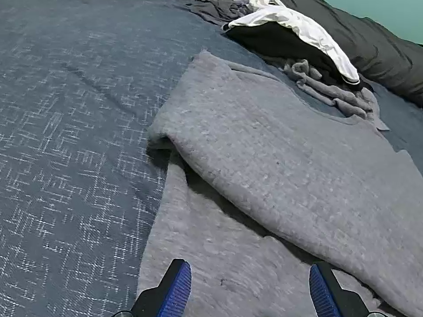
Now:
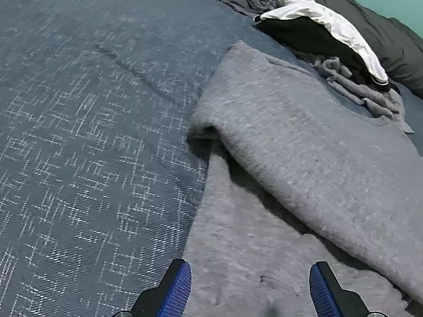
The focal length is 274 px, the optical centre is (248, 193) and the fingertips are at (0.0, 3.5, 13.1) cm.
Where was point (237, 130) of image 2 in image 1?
[191, 138]
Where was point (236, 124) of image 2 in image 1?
[191, 133]
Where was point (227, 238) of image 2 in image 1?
[182, 243]
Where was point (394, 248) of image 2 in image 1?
[360, 245]
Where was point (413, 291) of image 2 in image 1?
[381, 289]
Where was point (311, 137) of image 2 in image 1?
[274, 140]
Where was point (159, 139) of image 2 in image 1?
[120, 152]
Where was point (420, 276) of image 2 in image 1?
[385, 274]
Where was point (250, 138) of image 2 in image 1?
[204, 145]
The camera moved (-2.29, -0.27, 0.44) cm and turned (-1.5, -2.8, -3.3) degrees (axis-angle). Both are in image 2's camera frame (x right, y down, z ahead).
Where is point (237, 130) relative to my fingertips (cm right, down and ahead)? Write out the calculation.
Match in image 1: (191, 138)
Lens distortion: small
Corrected for the turn = (191, 138) rotated by (1.5, 2.8, 3.3) degrees = (208, 128)
Parallax in x = 208 - 237 = -29 px
Pixels from centre = 208 - 248 = -40 px
Depth = (focal length * move right - pixels from centre * move ahead) / parallax = (274 * (-2.29) - (-40) * 0.44) / (-29) = (-627.46 - (-17.6)) / (-29) = -609.86 / (-29) = 21.0 cm
Right of the camera = (x - centre x) * depth / focal length = (237 - 248) * 21.0 / 274 = -0.8 cm
Down from the camera = (y - centre y) * depth / focal length = (130 - 193) * 21.0 / 274 = -4.8 cm
From the fingertips = (right, down, depth) - fingertips = (-0.8, -4.8, 21.0) - (0.0, 3.5, 13.1) = (-0.8, -8.3, 7.9) cm
Between the fingers? no
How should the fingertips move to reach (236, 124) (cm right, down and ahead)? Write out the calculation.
Match in image 1: (191, 133)
Lens distortion: small
Corrected for the turn = (191, 133) rotated by (1.5, 2.8, 3.3) degrees = (208, 123)
Parallax in x = 208 - 236 = -28 px
Pixels from centre = 208 - 248 = -40 px
Depth = (focal length * move right - pixels from centre * move ahead) / parallax = (274 * (-2.29) - (-40) * 0.44) / (-28) = (-627.46 - (-17.6)) / (-28) = -609.86 / (-28) = 21.8 cm
Right of the camera = (x - centre x) * depth / focal length = (236 - 248) * 21.8 / 274 = -1.0 cm
Down from the camera = (y - centre y) * depth / focal length = (124 - 193) * 21.8 / 274 = -5.5 cm
From the fingertips = (right, down, depth) - fingertips = (-1.0, -5.5, 21.8) - (0.0, 3.5, 13.1) = (-1.0, -9.0, 8.7) cm
Between the fingers? no
